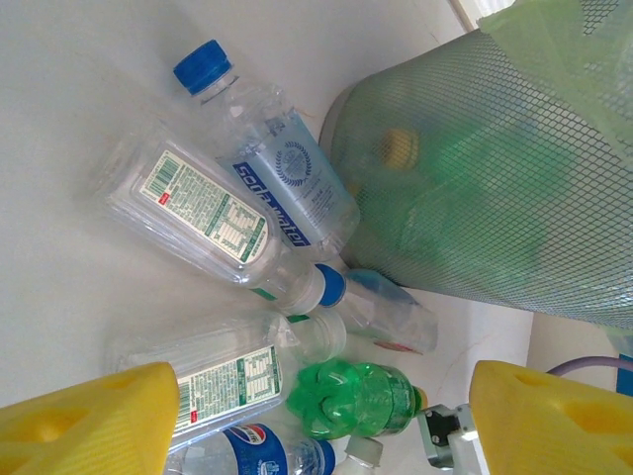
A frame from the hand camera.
<question>In the real world, how long is the cap seen at (208, 63)?</question>
<answer>Best guess, 32 mm.</answer>
<question>Would you say the cap seen at (208, 63) or the green bottle is farther from the camera?</question>
<answer>The farther one is the green bottle.</answer>
<question>Next, the distance between the green bottle seen at (339, 398) and the cap seen at (208, 63).</question>
<answer>Close to 245 mm.</answer>
